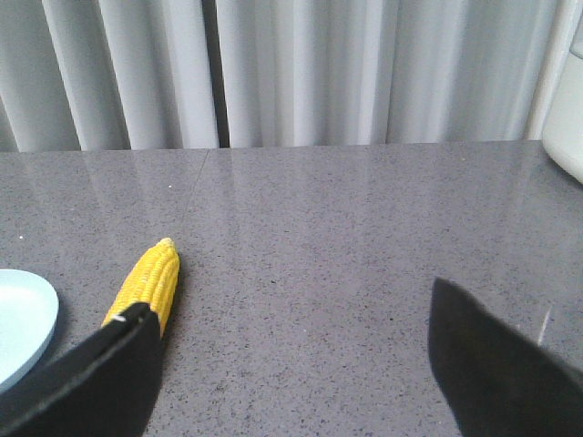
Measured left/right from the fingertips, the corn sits 130 mm to the left.
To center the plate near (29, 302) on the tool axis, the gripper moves 258 mm to the left and 170 mm down.
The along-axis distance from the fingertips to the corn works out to 257 mm.
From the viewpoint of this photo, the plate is 441 mm away.
